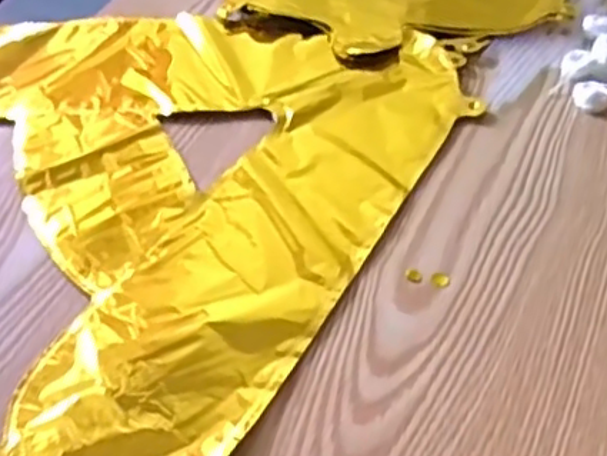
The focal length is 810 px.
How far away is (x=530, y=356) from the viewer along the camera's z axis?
1.318 feet

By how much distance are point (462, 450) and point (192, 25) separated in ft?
1.20

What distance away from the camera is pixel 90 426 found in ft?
1.18

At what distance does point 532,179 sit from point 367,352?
0.523ft

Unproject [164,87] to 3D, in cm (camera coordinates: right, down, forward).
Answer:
(-9.4, -9.4, 53.5)

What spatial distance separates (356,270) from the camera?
0.43 m

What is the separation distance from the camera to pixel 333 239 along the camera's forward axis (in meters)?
0.45

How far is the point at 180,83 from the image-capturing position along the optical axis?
0.54 m

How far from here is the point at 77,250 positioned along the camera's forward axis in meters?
0.43

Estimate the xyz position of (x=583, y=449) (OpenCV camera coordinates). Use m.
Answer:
(0.122, 0.097, 0.370)

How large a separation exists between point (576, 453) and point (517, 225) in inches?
5.35

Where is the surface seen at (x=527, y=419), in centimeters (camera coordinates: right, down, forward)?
(10.1, 8.7, 37.9)

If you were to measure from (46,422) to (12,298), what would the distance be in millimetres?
88

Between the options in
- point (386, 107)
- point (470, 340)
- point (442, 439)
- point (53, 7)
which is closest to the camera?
point (442, 439)

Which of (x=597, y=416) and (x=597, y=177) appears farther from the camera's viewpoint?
(x=597, y=177)

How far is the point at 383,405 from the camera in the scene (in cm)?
38.2

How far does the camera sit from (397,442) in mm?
370

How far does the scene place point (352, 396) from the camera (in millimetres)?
385

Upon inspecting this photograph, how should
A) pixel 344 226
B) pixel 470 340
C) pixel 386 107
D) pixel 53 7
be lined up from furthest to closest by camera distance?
pixel 53 7
pixel 386 107
pixel 344 226
pixel 470 340

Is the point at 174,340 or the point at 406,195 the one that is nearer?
the point at 174,340

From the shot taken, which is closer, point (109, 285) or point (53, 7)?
point (109, 285)

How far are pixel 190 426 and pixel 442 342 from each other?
131 mm

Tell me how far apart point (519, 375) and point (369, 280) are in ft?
0.29
